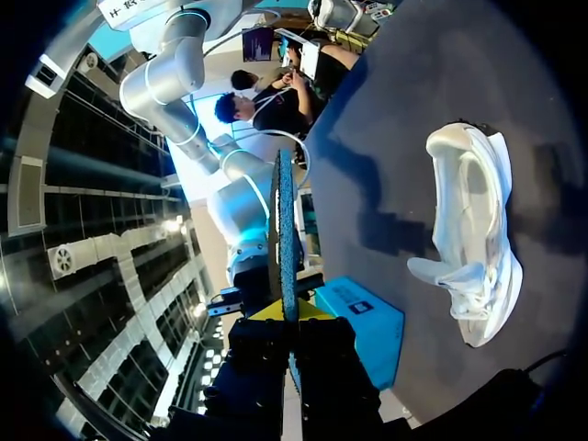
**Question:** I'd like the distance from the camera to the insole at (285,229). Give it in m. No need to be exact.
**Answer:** I'd estimate 0.09 m.

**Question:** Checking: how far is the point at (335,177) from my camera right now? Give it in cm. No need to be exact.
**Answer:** Roughly 68 cm from the viewpoint.

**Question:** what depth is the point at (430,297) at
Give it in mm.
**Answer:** It's roughly 293 mm from the lens.

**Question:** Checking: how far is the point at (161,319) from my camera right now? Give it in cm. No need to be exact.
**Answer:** The depth is 394 cm.

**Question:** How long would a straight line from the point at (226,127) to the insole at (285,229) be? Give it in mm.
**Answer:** Straight line: 1807 mm.

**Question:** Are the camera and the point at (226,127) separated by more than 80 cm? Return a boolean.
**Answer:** true

